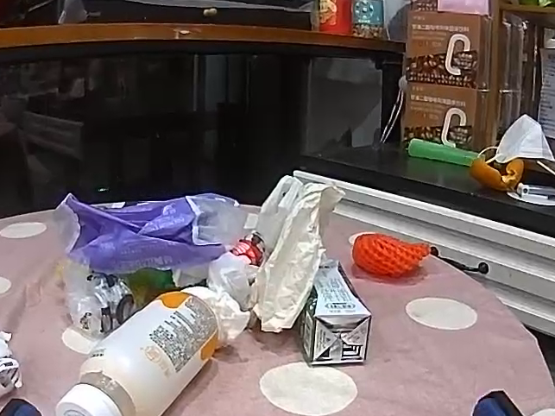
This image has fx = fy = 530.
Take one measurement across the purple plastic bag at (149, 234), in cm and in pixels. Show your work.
Real span ≈ 15.0 cm
Edge pixels: (75, 235), (239, 234)
Span in the image = √((239 - 75)² + (235 - 234)²) = 164 px
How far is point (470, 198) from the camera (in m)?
0.80
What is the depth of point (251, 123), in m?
1.64
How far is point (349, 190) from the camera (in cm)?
96.1
